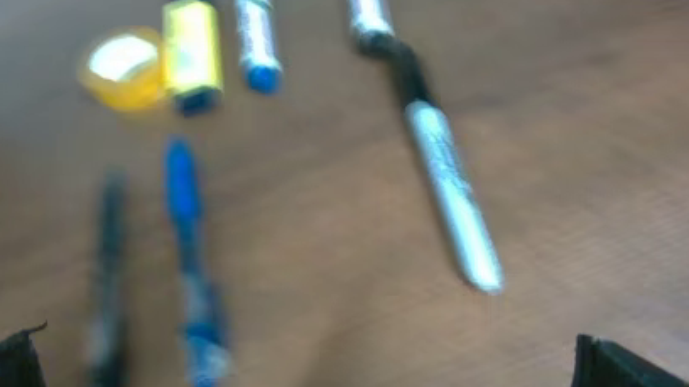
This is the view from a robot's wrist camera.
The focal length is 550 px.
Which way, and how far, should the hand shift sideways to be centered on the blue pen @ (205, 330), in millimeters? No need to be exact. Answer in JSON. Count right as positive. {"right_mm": -45}
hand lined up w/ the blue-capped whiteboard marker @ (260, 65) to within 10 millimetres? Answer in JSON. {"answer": false}
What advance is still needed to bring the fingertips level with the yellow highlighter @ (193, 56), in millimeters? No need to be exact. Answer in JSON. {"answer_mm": 243}
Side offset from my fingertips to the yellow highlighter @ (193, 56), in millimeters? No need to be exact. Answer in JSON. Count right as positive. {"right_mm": -72}
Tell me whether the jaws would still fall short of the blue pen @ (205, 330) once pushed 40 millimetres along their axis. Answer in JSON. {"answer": true}
